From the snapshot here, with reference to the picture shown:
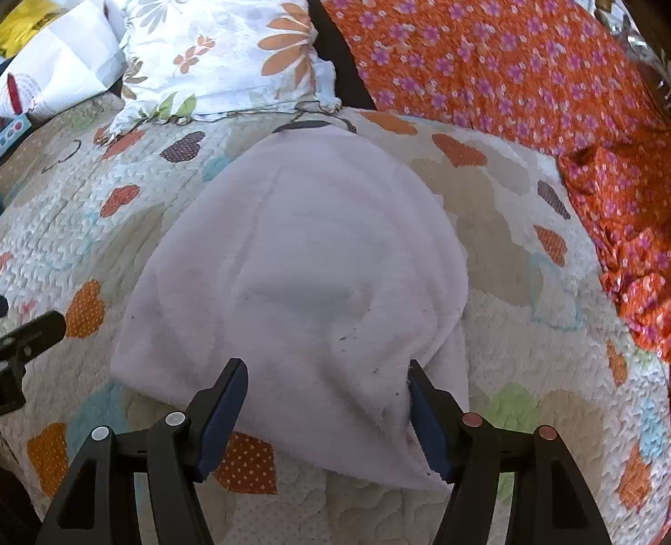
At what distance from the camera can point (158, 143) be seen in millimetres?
339

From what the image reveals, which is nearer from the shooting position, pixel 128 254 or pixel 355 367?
pixel 355 367

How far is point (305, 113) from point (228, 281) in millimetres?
344

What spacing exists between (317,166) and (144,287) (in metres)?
0.170

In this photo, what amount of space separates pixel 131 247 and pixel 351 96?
43.5 cm

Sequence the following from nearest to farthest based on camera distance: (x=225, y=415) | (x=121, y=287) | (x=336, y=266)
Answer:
(x=225, y=415)
(x=336, y=266)
(x=121, y=287)

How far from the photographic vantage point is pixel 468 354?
18.7 cm

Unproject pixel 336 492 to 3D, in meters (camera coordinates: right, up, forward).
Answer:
(0.002, -0.123, 0.121)

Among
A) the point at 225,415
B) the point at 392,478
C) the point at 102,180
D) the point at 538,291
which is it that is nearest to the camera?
the point at 225,415

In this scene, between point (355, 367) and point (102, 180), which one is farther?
point (102, 180)

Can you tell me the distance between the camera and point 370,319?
5.65 inches

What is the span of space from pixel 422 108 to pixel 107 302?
0.557 m

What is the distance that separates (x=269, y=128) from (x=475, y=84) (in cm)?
37.2

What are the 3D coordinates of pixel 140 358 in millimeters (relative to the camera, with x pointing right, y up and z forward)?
(-110, -47, 124)

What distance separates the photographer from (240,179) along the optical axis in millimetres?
210

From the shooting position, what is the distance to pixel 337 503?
0.117 metres

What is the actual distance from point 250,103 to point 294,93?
0.233ft

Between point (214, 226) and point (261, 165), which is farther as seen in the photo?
point (261, 165)

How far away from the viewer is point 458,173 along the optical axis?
1.040 ft

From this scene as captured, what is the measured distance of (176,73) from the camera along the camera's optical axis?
0.322m

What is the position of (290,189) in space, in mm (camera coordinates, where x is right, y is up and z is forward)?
(-34, 64, 207)

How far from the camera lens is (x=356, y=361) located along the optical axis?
0.427ft

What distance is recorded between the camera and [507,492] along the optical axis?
0.388 ft
